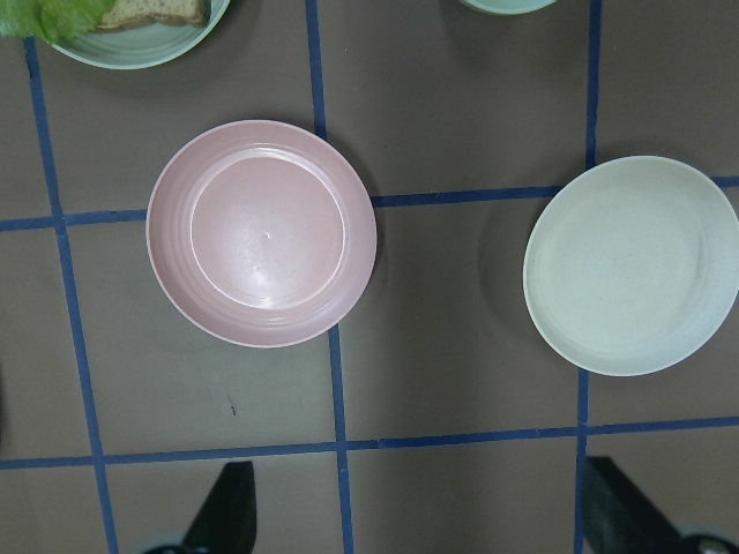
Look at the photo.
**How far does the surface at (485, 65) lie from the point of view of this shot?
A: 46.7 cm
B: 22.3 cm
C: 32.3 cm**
A

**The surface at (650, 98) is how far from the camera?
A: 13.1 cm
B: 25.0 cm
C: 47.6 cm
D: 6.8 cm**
C

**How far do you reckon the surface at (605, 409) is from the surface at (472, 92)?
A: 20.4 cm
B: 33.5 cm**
B

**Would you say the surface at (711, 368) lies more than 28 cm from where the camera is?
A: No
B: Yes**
B

